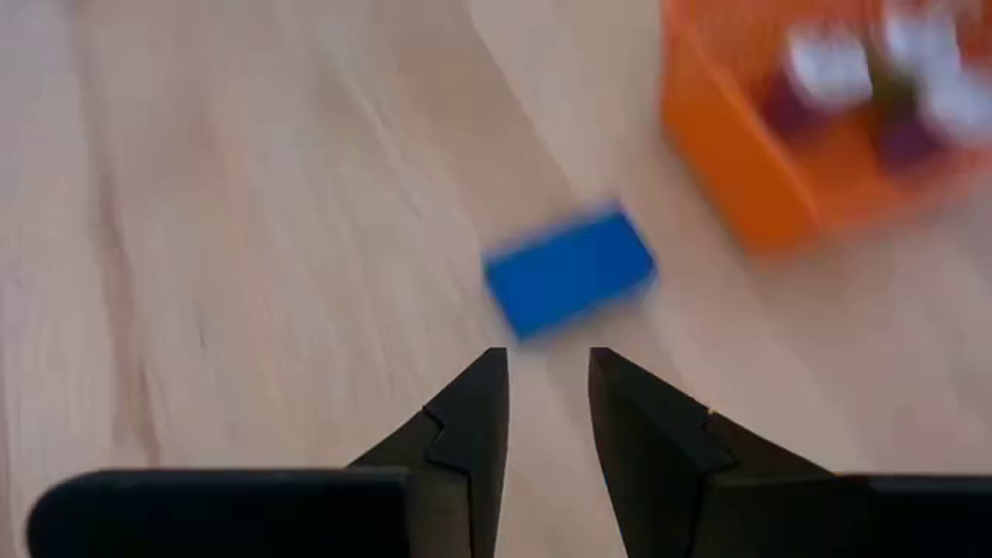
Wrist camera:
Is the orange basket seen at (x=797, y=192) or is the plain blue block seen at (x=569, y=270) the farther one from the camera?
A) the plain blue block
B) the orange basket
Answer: A
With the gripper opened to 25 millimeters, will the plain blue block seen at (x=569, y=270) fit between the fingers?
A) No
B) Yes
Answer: A
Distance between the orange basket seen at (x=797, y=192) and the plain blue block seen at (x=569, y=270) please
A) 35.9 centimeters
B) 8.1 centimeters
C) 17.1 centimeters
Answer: B
